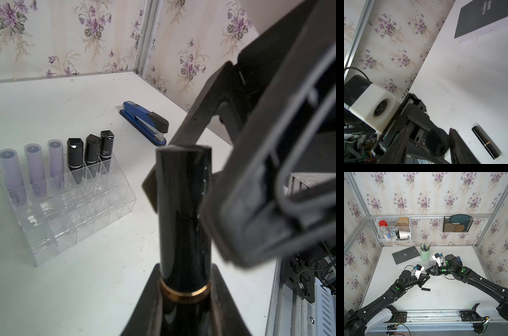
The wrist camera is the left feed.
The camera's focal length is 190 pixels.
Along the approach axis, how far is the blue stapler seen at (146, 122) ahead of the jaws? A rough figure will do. 43 cm
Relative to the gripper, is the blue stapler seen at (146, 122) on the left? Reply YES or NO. YES
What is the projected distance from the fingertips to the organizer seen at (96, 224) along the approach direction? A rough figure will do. 17 cm
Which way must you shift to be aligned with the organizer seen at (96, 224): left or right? left
